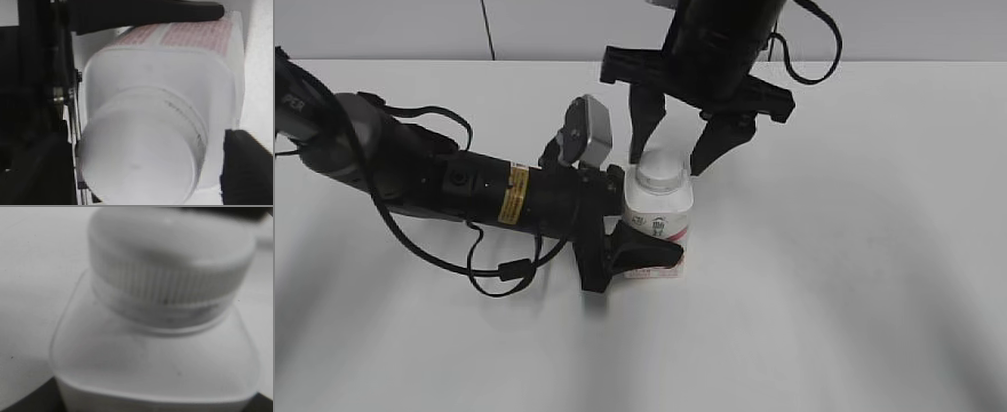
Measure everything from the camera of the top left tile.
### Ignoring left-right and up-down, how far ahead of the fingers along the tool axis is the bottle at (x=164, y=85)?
It's 0.6 cm.

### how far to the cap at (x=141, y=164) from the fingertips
1.2 cm in a straight line.

